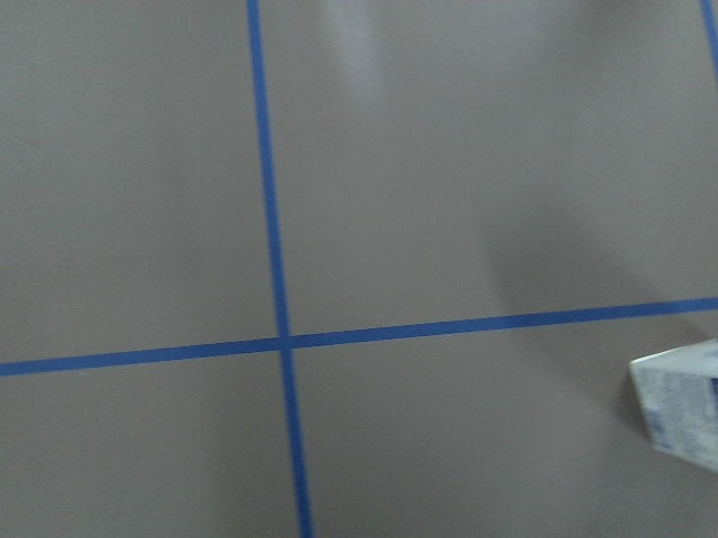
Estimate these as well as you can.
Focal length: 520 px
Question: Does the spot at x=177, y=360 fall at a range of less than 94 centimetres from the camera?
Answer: yes

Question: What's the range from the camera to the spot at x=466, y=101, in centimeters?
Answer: 42.0 centimetres

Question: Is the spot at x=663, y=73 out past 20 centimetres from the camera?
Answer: yes

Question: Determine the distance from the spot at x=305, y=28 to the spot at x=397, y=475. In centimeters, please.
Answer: 36.5 centimetres

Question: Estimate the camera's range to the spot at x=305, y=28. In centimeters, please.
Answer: 43.2 centimetres

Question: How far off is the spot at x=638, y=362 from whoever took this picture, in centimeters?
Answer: 39.2 centimetres

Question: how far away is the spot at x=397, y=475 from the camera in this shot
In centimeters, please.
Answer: 39.3 centimetres

